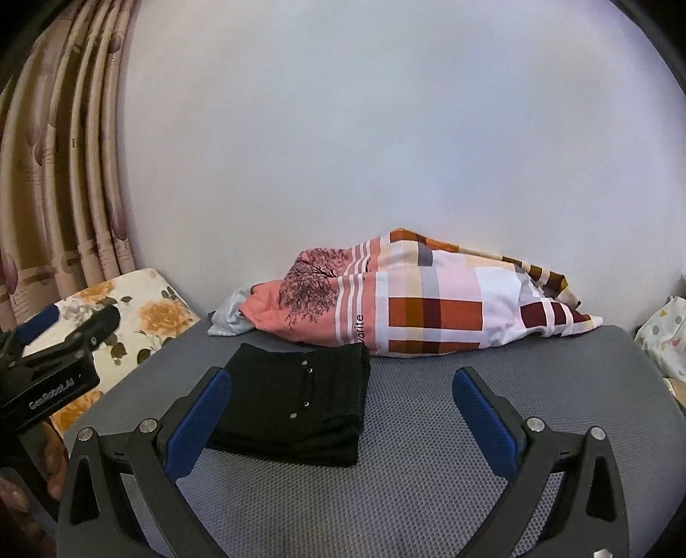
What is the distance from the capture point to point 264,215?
66.0cm

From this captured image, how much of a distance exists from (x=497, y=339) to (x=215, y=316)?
0.690m

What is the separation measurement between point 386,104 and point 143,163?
2.960ft

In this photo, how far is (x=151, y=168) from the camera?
70.5cm

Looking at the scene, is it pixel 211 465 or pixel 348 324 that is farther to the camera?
pixel 348 324

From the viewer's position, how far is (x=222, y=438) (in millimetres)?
310

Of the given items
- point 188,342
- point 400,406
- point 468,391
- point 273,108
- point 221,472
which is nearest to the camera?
point 468,391

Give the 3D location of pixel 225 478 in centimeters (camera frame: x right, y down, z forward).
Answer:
(-15.6, 25.1, 25.8)

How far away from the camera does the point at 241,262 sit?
29.02 inches

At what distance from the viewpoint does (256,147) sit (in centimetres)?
59.2

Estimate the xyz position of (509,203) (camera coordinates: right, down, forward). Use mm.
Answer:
(373, -194, 478)

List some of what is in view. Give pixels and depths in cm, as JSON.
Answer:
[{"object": "floral cushion", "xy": [142, 318], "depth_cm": 62.2}, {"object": "black pants", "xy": [296, 404], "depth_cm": 35.7}, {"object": "pale striped cloth", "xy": [230, 318], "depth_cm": 62.5}]

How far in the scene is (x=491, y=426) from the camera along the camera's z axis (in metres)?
0.070

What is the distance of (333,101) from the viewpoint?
1.642ft

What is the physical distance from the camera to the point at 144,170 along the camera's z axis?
0.719 m

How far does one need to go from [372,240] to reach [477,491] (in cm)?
51.7

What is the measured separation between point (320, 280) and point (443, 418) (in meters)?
0.355

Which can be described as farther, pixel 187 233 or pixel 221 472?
pixel 187 233
